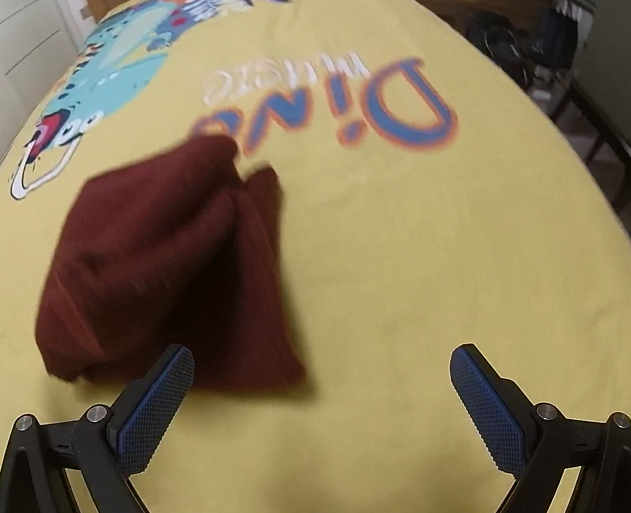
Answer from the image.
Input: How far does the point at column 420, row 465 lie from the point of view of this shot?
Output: The camera is separated from the point at column 420, row 465 by 7.1 in.
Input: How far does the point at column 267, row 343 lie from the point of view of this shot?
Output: The camera is separated from the point at column 267, row 343 by 8.7 in.
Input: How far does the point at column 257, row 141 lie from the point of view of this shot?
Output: The camera is separated from the point at column 257, row 141 by 13.6 in.
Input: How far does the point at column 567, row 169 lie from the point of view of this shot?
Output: The camera is separated from the point at column 567, row 169 by 11.7 in.
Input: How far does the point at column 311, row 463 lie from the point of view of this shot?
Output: The camera is separated from the point at column 311, row 463 by 7.6 in.
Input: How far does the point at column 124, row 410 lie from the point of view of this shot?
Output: The camera is separated from the point at column 124, row 410 by 2.6 in.
